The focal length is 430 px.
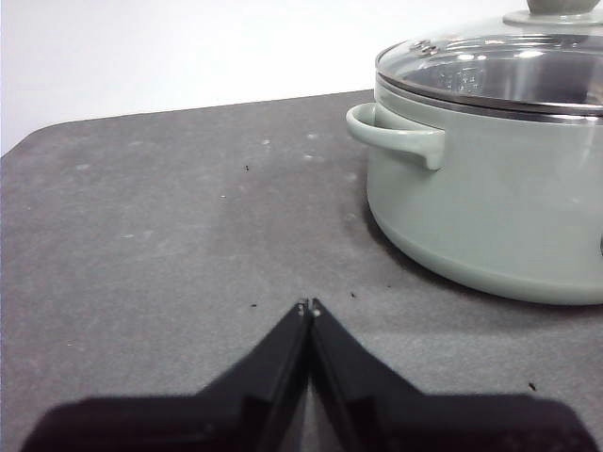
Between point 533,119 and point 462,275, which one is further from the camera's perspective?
point 462,275

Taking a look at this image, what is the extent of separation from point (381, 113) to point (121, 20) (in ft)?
1.91

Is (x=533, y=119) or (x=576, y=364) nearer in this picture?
(x=533, y=119)

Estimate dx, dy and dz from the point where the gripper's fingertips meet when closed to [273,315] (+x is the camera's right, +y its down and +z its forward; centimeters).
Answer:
(-2.4, 3.6, 16.7)

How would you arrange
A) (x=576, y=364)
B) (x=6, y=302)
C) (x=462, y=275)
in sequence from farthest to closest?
(x=6, y=302) → (x=462, y=275) → (x=576, y=364)

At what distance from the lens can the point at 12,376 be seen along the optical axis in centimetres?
26.9

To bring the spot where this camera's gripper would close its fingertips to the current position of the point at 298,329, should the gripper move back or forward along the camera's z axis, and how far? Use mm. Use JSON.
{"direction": "back", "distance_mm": 24}

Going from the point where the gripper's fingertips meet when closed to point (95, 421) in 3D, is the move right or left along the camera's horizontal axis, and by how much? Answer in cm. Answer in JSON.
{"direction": "left", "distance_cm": 2.6}

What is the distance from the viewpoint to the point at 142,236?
1.316ft

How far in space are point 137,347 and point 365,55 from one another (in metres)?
0.66

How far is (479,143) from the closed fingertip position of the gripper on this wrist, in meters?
0.16

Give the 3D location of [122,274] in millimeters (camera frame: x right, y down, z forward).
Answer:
(-152, 39, 352)

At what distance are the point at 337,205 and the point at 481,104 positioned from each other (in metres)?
0.21

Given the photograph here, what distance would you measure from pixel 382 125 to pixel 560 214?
123 millimetres

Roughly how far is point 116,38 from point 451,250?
663mm

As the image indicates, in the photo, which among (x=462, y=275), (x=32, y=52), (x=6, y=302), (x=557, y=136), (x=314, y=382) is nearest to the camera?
(x=314, y=382)

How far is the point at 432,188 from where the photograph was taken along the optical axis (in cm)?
26.9

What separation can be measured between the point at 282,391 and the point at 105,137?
26.47 inches

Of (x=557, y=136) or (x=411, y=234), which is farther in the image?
(x=411, y=234)

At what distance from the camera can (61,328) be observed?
302mm

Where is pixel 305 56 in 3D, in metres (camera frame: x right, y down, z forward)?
(-0.005, -0.301, 0.757)

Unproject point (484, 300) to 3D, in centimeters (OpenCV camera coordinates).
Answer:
(12.2, 5.1, 29.6)

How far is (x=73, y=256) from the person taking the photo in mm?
379

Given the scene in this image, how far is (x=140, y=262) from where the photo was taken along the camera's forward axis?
1.200ft

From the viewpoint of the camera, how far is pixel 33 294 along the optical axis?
33.7 cm

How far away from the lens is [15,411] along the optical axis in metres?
0.25

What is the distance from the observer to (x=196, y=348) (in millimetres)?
278
